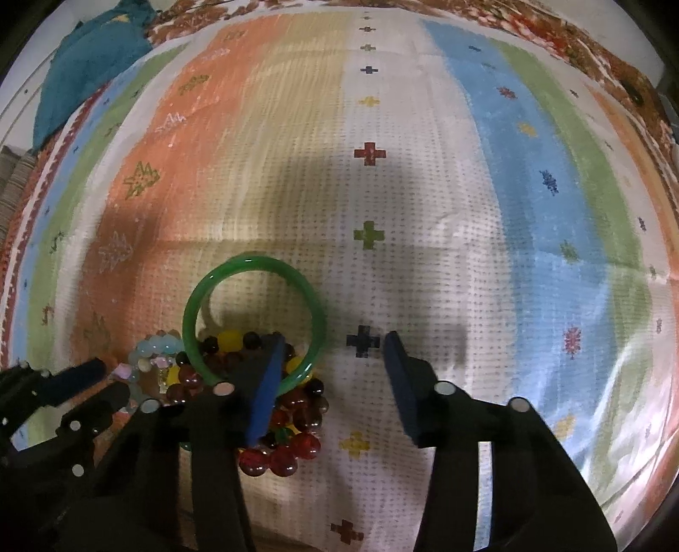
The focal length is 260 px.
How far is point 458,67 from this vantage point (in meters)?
0.184

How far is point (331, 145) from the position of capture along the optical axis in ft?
0.513

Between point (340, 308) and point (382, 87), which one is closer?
point (340, 308)

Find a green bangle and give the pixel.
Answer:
(255,322)

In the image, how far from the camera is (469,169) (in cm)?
14.6

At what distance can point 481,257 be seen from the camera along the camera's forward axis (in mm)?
130

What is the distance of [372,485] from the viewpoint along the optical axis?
0.333 feet

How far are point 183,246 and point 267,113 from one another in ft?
0.394

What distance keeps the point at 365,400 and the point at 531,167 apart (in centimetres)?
19.7

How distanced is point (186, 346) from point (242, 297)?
0.133 ft

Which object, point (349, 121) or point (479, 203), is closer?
point (479, 203)

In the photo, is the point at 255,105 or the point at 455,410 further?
the point at 255,105

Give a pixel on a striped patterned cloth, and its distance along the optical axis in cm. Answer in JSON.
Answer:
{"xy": [425, 191], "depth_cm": 14.2}

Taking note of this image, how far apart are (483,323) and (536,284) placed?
1.81 inches

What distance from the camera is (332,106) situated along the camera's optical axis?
168 mm

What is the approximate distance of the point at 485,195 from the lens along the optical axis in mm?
140

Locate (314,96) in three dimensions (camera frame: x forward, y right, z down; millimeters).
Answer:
(173, -20, -145)

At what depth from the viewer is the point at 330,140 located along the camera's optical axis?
0.158 meters

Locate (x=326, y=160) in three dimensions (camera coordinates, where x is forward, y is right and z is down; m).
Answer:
(0.153, -0.008, -0.074)
